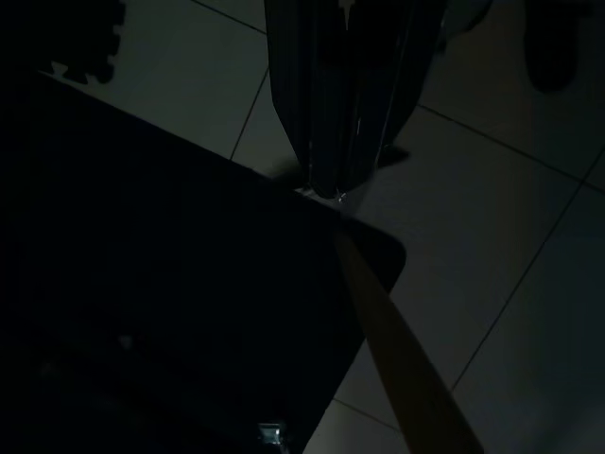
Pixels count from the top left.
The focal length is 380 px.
Estimate how far from the lens pixel (303, 153) is. Use millimeters. Roughly is fine. -> 94
How far apart, point to point, are pixel (400, 193) and pixel (467, 143) in millimeters? Roughly is fine. -> 147
Find the distance between pixel (303, 153) and pixel (123, 33). Use millimeters. Roughly is fine. -> 829
In this picture, how far from the camera is pixel (123, 33) in millimeters? Roughly is fine. -> 737
